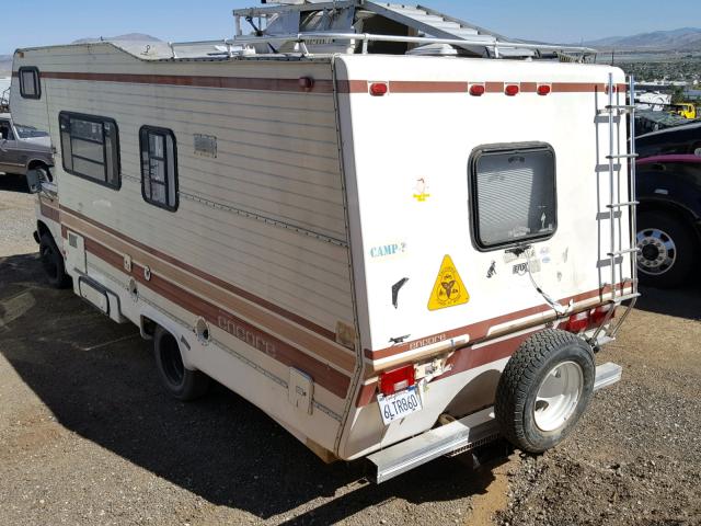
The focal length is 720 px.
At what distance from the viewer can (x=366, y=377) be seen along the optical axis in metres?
3.77

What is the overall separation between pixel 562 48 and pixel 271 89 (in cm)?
214

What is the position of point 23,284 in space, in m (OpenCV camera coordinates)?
(-4.15, 0.27, 9.13)

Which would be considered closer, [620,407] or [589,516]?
[589,516]

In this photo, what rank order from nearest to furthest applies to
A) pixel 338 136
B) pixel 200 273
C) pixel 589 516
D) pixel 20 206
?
1. pixel 338 136
2. pixel 589 516
3. pixel 200 273
4. pixel 20 206

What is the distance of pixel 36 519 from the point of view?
4.46 metres

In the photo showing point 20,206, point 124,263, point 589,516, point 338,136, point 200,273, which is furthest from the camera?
point 20,206

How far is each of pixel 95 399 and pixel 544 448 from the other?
3687mm

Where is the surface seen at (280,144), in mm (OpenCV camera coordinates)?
(-396, -677, 4098)

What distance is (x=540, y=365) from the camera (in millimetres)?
4184

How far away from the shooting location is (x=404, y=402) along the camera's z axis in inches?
159

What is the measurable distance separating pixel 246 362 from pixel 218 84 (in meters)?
1.83

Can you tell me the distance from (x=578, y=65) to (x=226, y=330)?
2.95 meters

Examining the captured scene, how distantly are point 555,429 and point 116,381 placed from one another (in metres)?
3.81

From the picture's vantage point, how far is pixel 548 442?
4.46 m

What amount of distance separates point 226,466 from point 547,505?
215 centimetres

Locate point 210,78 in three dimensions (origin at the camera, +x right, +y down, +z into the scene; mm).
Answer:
(-911, -1204, 4688)

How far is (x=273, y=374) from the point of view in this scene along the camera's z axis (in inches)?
180

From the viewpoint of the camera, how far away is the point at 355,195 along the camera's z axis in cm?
361

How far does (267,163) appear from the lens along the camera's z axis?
4.24 m

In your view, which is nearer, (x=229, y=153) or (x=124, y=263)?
(x=229, y=153)

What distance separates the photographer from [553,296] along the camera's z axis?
467cm

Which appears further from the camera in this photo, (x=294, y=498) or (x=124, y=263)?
(x=124, y=263)
